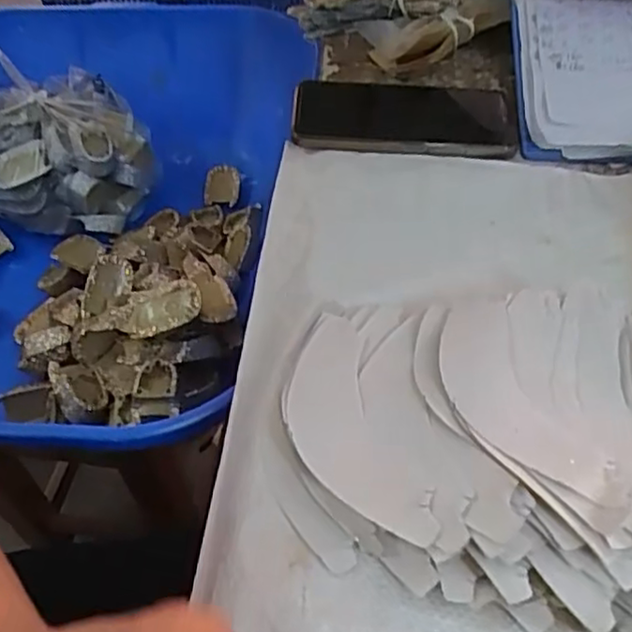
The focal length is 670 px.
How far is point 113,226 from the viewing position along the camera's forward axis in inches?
29.97

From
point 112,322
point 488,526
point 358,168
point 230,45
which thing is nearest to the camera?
point 488,526

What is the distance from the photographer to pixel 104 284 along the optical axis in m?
0.625

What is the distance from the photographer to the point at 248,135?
87.6cm

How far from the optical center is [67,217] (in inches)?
29.62

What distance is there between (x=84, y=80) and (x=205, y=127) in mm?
169

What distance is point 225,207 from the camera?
31.70 inches

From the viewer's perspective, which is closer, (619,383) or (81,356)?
(619,383)

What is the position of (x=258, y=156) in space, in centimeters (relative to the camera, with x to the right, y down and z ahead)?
(-7.4, -20.5, 85.0)

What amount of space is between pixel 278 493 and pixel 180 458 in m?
0.328

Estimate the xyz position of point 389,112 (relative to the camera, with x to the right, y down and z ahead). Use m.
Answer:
(0.061, -0.168, 0.549)

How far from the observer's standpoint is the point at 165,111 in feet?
2.941

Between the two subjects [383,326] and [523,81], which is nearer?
[383,326]

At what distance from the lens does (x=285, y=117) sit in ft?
2.730

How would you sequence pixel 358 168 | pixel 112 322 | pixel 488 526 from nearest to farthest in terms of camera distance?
pixel 488 526
pixel 358 168
pixel 112 322

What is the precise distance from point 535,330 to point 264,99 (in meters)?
0.613

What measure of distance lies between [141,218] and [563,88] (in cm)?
50.2

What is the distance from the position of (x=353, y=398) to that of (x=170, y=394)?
276mm

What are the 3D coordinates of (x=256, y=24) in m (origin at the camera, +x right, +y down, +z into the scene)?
(-0.072, -0.353, 0.800)

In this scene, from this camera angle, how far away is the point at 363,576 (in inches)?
11.57

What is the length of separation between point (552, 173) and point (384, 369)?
226 millimetres

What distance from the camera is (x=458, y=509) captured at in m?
0.279

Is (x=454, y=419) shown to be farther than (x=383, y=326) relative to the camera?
No
